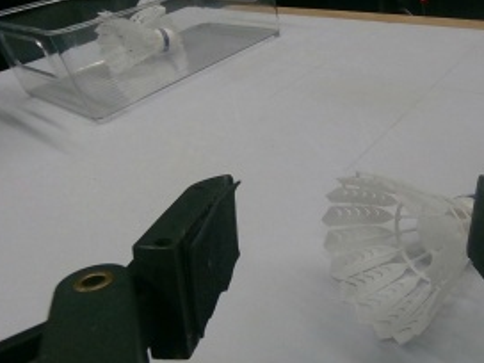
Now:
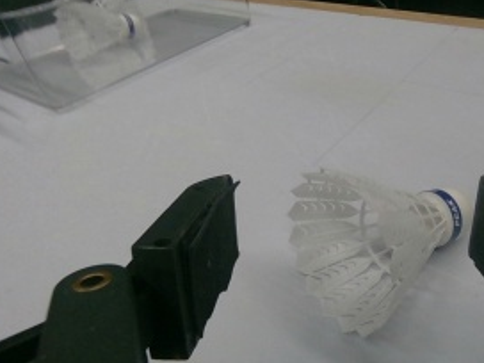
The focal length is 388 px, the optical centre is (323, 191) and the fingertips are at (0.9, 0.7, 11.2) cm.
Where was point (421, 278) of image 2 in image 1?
[459, 285]
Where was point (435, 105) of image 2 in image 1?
[466, 110]
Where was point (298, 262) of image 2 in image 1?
[332, 267]
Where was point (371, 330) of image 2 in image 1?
[408, 337]
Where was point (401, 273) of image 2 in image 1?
[440, 279]
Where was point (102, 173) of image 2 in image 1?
[139, 180]
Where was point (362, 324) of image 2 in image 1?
[398, 331]
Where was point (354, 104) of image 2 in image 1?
[385, 109]
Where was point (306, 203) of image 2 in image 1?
[341, 208]
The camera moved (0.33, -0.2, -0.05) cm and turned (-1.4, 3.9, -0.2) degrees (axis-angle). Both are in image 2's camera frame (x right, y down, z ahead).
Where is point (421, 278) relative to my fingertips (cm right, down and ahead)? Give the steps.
Same point in image 1: (459, 285)
Lens distortion: small
With the camera's turn undone = (459, 285) rotated by (1.4, -3.9, 0.2) degrees = (429, 274)
Shift in x = 429 - 421 = 8 px, too small to triangulate
Estimated depth: about 17.1 cm
Right of the camera = (x - centre x) * depth / focal length = (421 - 323) * 17.1 / 388 = 4.3 cm
Down from the camera = (y - centre y) * depth / focal length = (278 - 191) * 17.1 / 388 = 3.8 cm
Offset = (right, down, depth) - fingertips = (4.3, 3.8, 17.1) - (0.9, 0.7, 11.2) = (3.4, 3.1, 5.9) cm
If I closed now, would that point be between the fingertips? no
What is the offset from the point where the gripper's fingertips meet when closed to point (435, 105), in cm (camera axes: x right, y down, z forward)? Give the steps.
Same point in image 1: (466, 110)
Lens distortion: small
With the camera's turn undone = (466, 110) rotated by (1.4, -3.9, 0.2) degrees = (438, 102)
Shift in x = 438 - 435 = 3 px, too small to triangulate
Estimated depth: about 28.8 cm
Right of the camera = (x - centre x) * depth / focal length = (435 - 323) * 28.8 / 388 = 8.3 cm
Down from the camera = (y - centre y) * depth / focal length = (105 - 191) * 28.8 / 388 = -6.4 cm
Offset = (right, down, depth) - fingertips = (8.3, -6.4, 28.8) - (0.9, 0.7, 11.2) = (7.4, -7.1, 17.6) cm
If I closed now, would that point be between the fingertips? no
